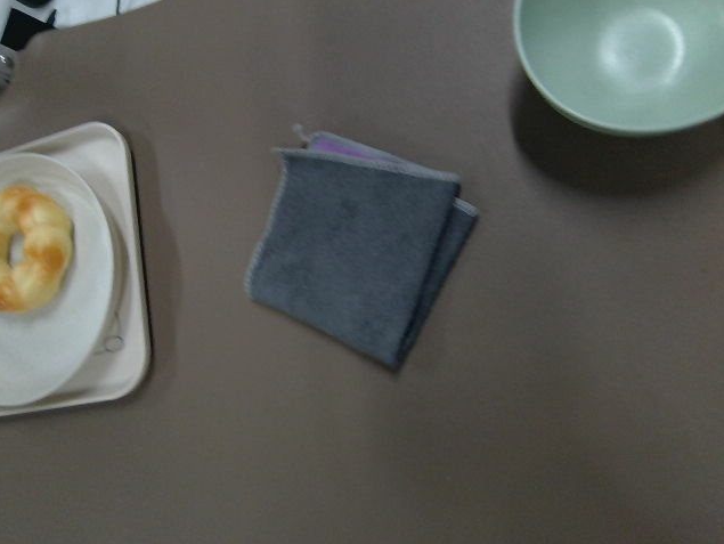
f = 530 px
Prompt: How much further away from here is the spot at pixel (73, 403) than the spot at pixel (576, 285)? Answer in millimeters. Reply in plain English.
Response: Subtracting the depth of the spot at pixel (576, 285) from that of the spot at pixel (73, 403) gives 98 millimeters.

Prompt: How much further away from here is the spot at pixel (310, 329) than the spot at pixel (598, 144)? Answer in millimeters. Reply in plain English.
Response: Subtracting the depth of the spot at pixel (598, 144) from that of the spot at pixel (310, 329) gives 48 millimeters.

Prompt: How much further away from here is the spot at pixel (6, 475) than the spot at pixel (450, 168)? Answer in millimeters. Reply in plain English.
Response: Subtracting the depth of the spot at pixel (450, 168) from that of the spot at pixel (6, 475) gives 97 millimeters.

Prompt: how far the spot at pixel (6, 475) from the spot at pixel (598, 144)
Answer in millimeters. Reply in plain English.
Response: The 3D distance between the spot at pixel (6, 475) and the spot at pixel (598, 144) comes to 519 millimeters.

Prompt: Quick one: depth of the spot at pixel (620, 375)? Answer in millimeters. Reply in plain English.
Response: The picture puts the spot at pixel (620, 375) at a depth of 304 millimeters.

